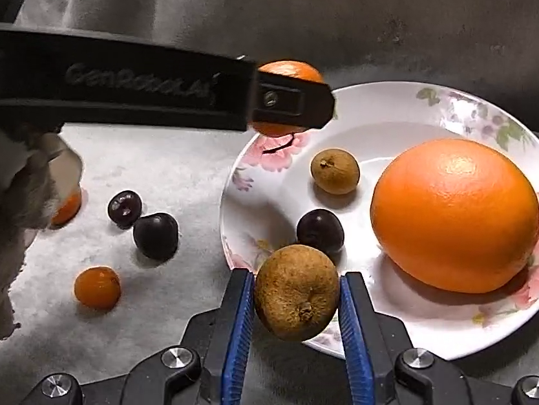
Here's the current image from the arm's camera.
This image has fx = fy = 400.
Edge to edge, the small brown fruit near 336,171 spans 27 millimetres.
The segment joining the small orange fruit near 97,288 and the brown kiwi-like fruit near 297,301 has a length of 138 millimetres.
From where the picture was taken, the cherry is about 189 millimetres away.
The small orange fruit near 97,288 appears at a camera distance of 193 millimetres.
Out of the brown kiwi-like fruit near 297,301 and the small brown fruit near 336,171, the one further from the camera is the small brown fruit.
